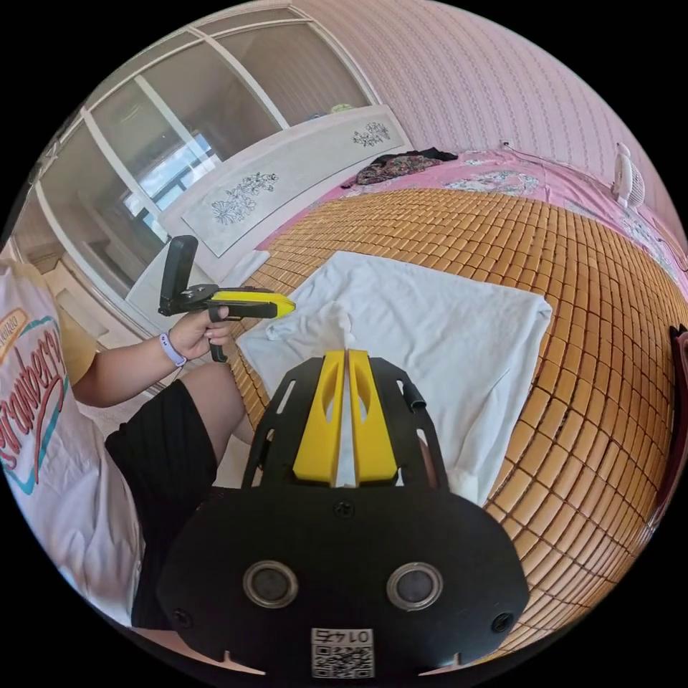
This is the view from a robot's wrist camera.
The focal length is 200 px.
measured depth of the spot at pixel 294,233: 77.1 centimeters
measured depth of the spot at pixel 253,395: 32.4 centimeters
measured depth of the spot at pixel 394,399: 8.2 centimeters
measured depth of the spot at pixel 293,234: 77.5 centimeters
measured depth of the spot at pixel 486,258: 27.0 centimeters
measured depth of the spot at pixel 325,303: 36.0 centimeters
